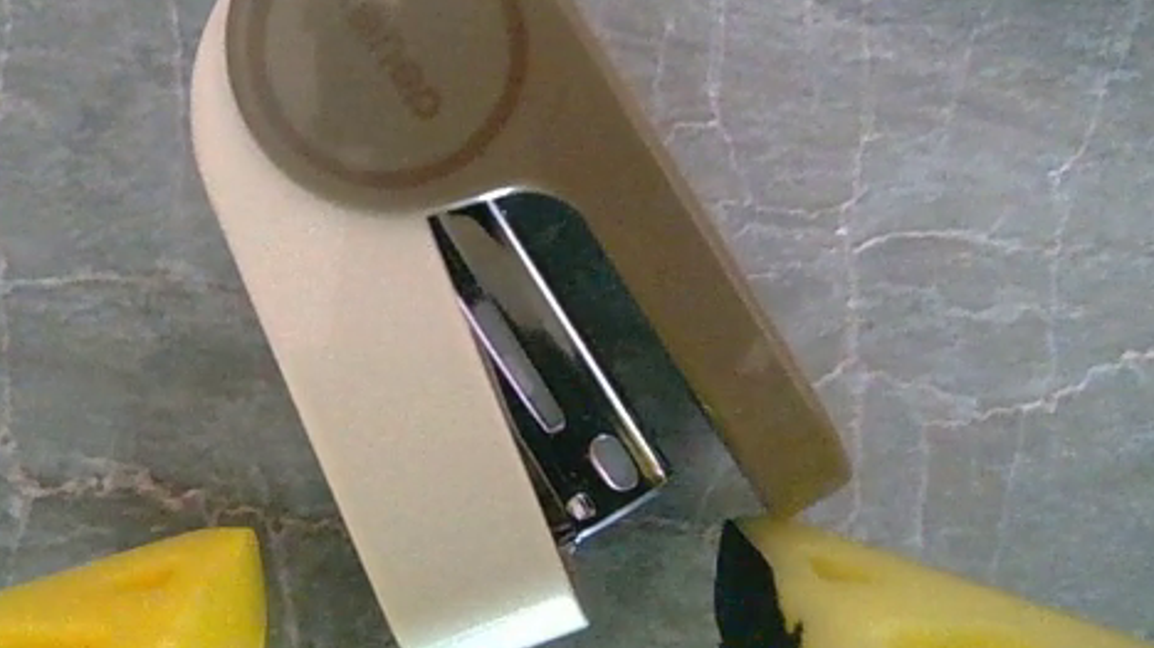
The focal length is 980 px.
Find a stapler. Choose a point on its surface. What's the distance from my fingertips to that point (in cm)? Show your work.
Where the fingertips would meet: at (487, 572), depth ≈ 9.4 cm
Stapler: at (401, 75), depth ≈ 7.3 cm
Ahead = object depth - fingertip depth = 7.3 - 9.4 = -2.1 cm
Right of the fingertips ≈ -0.7 cm
Down from the fingertips ≈ -4.5 cm
Straight-line distance = sqrt(ahead^2 + right^2 + down^2) = sqrt((-2.1)^2 + (-0.7)^2 + (-4.5)^2) = 5.0 cm
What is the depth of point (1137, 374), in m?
0.105
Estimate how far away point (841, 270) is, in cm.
10.3
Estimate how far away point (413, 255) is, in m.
0.077
